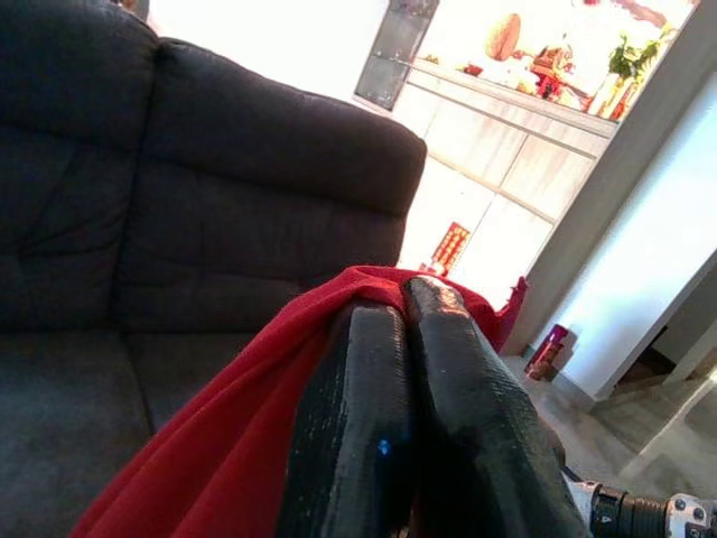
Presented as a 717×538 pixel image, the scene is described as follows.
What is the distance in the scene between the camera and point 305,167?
90.7 cm

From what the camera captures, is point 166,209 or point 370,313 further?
point 166,209

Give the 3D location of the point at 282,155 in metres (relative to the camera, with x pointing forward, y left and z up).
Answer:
(0.873, 0.153, 0.214)

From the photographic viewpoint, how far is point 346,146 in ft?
3.080

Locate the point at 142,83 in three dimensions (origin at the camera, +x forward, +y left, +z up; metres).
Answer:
(0.728, 0.354, 0.295)

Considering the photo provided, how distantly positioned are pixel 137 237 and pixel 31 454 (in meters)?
0.390

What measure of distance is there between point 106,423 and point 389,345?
2.251 feet

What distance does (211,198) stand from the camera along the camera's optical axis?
853mm

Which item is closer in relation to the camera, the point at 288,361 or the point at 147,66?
the point at 288,361

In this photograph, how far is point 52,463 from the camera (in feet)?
1.778

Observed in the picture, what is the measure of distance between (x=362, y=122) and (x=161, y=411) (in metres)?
0.661

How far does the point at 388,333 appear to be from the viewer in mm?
73

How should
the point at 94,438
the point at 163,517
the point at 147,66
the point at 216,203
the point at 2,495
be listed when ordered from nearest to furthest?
the point at 163,517 → the point at 2,495 → the point at 94,438 → the point at 147,66 → the point at 216,203

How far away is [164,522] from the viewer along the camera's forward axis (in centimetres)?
9.6

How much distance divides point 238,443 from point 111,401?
0.681 m

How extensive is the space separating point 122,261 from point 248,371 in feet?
2.721

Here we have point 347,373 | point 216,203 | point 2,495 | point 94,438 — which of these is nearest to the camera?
point 347,373

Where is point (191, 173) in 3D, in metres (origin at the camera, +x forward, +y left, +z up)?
(0.816, 0.308, 0.168)

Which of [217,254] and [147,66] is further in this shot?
[217,254]

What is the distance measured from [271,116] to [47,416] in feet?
1.939

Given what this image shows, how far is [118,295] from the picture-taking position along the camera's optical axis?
83.3 cm

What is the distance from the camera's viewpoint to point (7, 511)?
0.483 m

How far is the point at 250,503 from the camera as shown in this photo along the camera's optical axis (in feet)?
0.294
